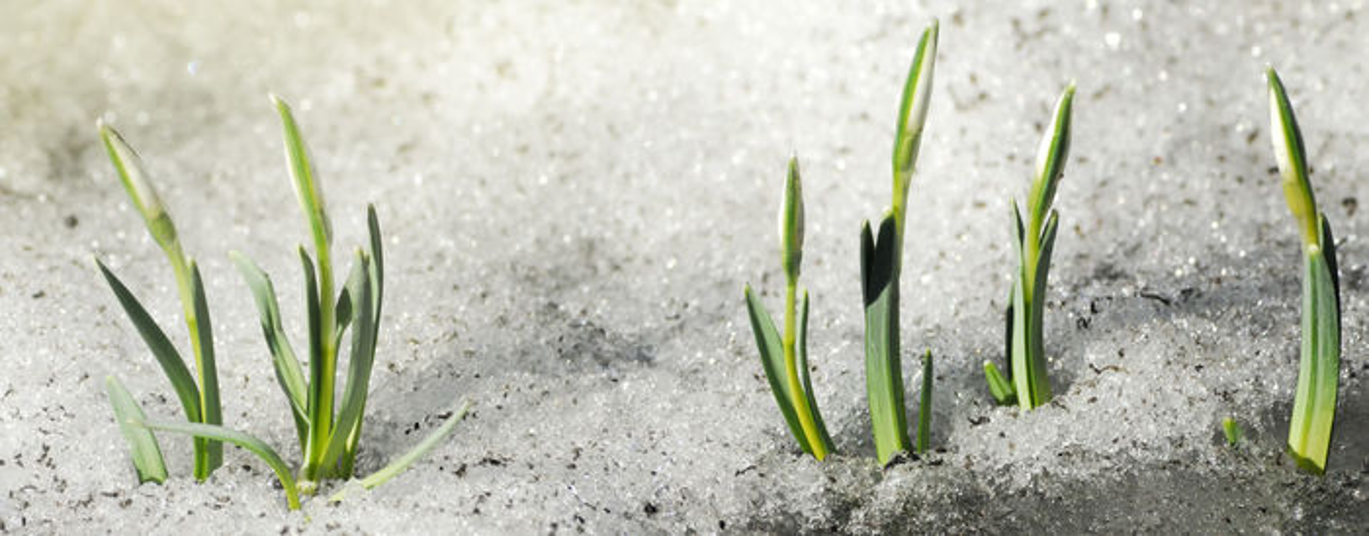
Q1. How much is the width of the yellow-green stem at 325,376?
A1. 0.4 centimetres

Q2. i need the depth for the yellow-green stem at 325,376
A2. 45.6 centimetres

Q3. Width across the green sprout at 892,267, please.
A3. 0.9 centimetres

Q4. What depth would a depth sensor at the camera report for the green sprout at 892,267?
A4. 45.2 centimetres

